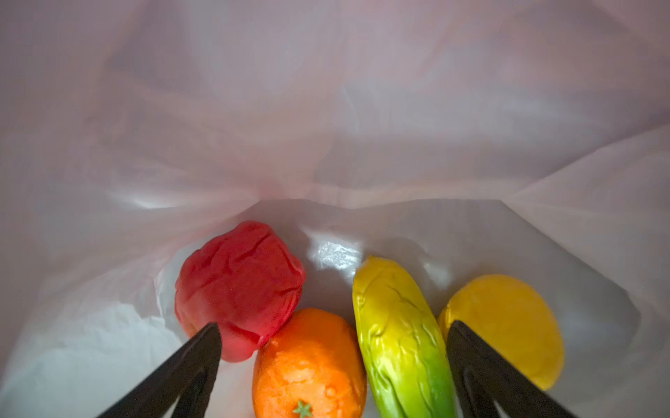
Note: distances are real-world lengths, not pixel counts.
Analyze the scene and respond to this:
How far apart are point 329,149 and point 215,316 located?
126 mm

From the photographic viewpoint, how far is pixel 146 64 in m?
0.22

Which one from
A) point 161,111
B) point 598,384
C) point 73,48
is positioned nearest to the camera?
point 598,384

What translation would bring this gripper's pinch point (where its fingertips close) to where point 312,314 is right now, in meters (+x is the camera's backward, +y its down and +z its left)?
(-0.048, 0.011, 0.012)

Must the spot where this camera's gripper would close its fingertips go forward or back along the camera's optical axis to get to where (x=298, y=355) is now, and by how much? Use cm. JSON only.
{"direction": "forward", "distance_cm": 3.1}

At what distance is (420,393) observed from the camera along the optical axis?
10.8 centimetres

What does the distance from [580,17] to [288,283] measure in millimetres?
237

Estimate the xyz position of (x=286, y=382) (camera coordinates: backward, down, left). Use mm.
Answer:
(-124, 87, 24)

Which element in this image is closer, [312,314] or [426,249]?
[312,314]

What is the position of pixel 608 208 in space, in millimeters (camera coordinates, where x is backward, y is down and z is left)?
(-141, 2, -168)

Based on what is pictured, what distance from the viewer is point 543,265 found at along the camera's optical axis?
149 mm

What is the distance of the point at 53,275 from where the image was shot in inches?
9.54

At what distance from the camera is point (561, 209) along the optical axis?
147 millimetres

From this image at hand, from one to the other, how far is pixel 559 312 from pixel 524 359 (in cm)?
5.4

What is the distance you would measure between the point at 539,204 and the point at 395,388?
0.449ft

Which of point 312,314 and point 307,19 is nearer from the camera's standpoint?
point 312,314

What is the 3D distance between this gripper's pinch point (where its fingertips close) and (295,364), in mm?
46

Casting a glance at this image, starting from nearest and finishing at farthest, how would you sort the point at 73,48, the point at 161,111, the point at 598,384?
the point at 598,384
the point at 161,111
the point at 73,48

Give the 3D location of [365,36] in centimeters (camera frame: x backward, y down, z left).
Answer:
(-17.7, -11.9, -2.6)

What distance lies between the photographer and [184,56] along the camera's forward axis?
0.21m

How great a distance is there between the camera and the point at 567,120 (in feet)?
0.48

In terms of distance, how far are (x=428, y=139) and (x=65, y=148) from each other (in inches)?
13.92

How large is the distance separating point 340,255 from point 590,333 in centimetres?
15.9

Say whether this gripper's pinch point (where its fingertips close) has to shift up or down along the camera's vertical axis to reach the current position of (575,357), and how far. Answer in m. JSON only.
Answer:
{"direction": "down", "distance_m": 0.037}

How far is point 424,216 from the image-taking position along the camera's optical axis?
16.5 cm

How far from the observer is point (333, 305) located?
0.18 meters
